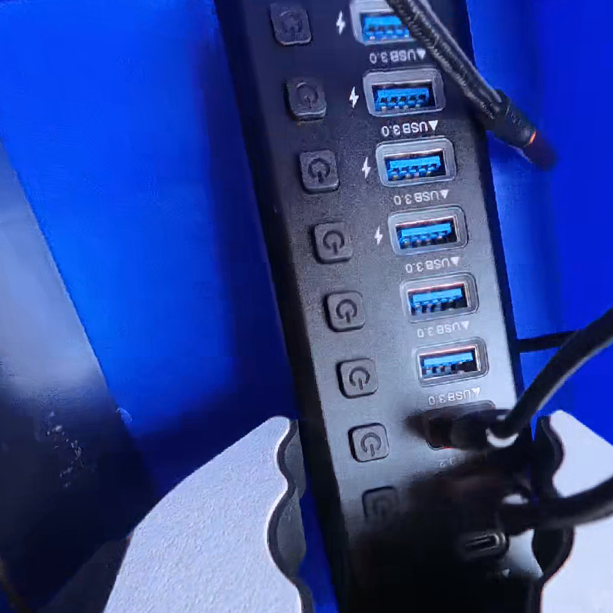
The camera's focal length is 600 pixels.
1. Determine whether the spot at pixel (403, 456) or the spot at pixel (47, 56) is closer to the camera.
spot at pixel (403, 456)
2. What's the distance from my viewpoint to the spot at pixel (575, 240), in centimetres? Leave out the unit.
16.3
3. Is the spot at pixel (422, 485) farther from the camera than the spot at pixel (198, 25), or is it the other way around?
spot at pixel (198, 25)
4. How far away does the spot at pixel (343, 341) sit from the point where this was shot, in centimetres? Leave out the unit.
12.7
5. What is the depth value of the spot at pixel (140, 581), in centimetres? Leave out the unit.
8.3
